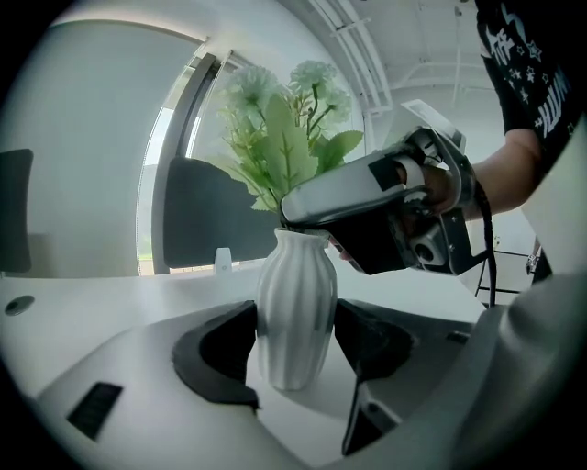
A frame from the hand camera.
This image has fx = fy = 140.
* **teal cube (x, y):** Teal cube not found.
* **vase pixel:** (295, 304)
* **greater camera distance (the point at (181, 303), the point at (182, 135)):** point at (182, 135)
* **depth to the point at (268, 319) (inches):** 2.8
